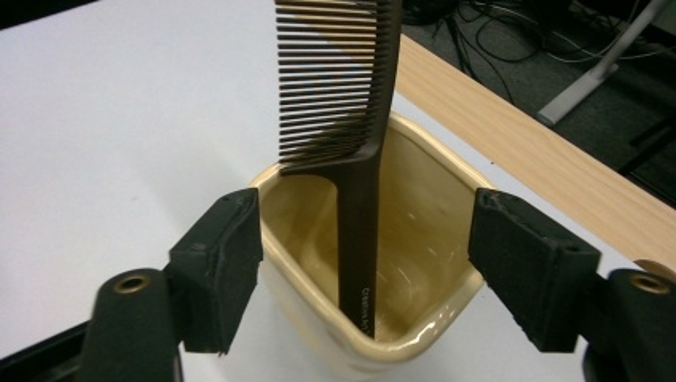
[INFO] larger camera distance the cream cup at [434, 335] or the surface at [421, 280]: The surface at [421, 280]
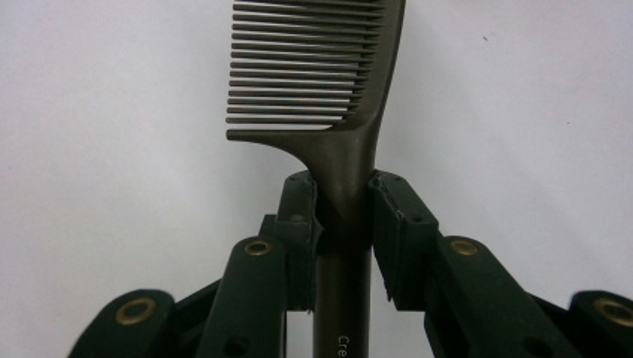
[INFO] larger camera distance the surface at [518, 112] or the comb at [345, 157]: The surface at [518, 112]
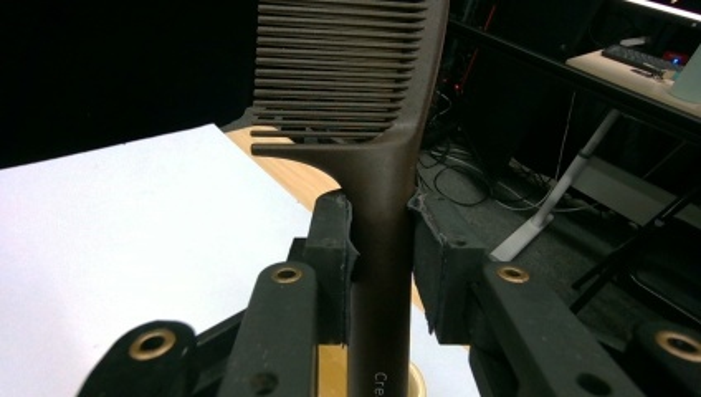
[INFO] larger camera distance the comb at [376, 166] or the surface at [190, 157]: The surface at [190, 157]
